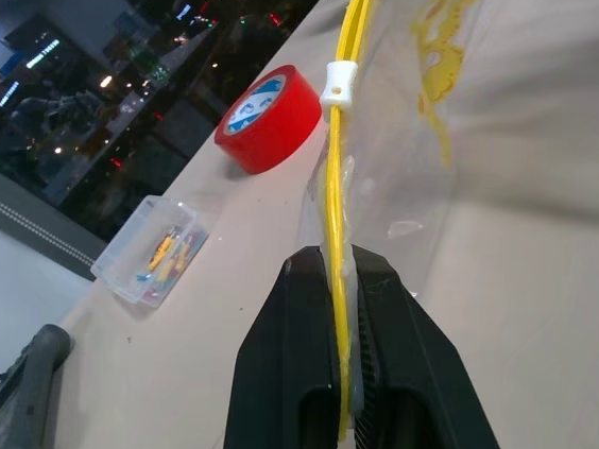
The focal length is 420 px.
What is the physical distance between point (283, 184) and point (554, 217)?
229 millimetres

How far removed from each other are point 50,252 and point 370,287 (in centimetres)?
74.3

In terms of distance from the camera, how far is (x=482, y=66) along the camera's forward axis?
28.1 cm

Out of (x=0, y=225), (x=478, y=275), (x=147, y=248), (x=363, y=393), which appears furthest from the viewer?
(x=0, y=225)

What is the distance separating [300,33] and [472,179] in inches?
19.37

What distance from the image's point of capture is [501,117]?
9.40 inches

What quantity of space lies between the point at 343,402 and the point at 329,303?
0.051 ft

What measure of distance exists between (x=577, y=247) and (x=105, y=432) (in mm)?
322

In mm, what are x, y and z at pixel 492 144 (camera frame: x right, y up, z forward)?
(104, 43, 230)

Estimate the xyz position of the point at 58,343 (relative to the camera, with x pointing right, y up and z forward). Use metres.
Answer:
(-0.247, -0.122, 0.424)

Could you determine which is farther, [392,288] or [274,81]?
[274,81]

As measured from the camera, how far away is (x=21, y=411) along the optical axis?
344 mm

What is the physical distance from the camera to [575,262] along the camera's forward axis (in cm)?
16.4

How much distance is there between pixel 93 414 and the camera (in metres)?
0.334

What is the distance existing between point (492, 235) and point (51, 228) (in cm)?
67.9

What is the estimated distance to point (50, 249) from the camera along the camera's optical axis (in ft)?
2.228

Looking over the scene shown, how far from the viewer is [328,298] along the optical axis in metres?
0.070

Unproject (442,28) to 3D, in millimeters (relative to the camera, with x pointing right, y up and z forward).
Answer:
(52, 72, 153)

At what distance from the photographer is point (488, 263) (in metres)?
0.189

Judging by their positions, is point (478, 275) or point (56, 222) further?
point (56, 222)

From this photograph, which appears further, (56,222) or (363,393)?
(56,222)

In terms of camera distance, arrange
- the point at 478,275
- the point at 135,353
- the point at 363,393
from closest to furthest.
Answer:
the point at 363,393
the point at 478,275
the point at 135,353

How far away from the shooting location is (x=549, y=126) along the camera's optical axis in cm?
21.3
